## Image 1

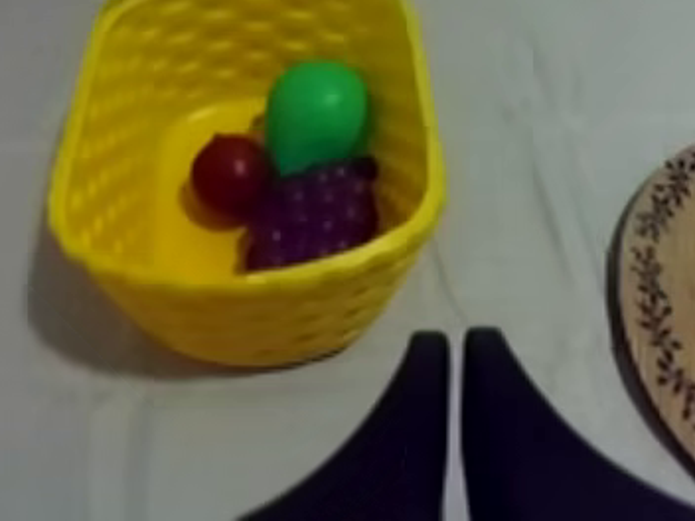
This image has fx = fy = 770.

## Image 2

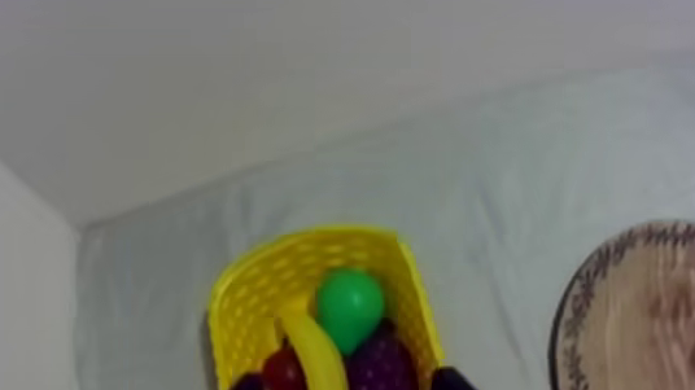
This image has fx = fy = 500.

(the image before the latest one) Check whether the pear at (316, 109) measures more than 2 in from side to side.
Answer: Yes.
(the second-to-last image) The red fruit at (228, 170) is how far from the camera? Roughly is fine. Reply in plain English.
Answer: Roughly 16 in.
